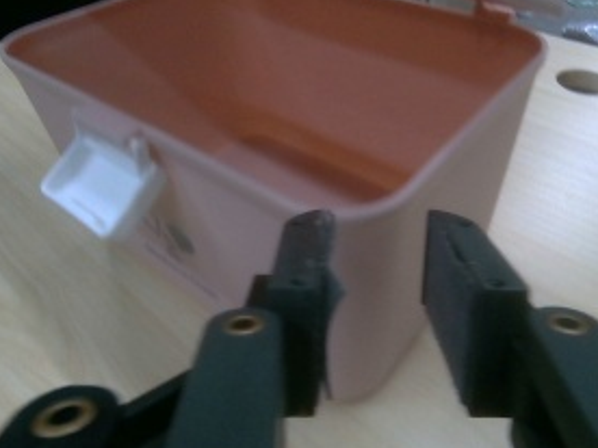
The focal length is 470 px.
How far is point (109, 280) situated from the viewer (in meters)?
0.287

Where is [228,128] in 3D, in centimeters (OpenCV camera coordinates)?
(-5.3, -7.3, 36.3)

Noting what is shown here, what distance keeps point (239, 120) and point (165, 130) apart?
64mm

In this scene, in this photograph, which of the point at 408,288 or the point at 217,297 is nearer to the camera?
the point at 408,288

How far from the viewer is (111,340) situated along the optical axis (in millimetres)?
257

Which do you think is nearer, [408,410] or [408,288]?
[408,288]

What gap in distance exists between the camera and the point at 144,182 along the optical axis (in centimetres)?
17.9

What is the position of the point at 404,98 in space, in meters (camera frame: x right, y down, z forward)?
(0.064, -0.077, 0.282)

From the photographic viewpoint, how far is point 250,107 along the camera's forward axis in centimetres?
36.0

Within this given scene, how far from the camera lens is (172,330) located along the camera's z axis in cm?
25.8

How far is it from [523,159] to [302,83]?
0.173 meters

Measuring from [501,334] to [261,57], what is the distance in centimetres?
30.1

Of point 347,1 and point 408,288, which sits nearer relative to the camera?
point 408,288

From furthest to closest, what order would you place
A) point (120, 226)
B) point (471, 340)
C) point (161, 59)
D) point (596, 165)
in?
point (596, 165) > point (161, 59) > point (120, 226) > point (471, 340)

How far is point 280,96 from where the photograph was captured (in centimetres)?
34.9

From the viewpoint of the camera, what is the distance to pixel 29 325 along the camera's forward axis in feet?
0.881

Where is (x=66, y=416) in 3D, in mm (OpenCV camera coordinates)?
(-29, 24, 61)

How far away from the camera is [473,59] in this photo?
236mm

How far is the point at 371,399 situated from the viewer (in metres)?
0.220

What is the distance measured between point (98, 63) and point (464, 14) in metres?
0.199

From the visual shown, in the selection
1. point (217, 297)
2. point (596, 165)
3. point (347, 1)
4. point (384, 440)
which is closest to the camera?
point (384, 440)

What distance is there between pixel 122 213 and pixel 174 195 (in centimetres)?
2.1

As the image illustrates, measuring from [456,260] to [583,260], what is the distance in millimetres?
236
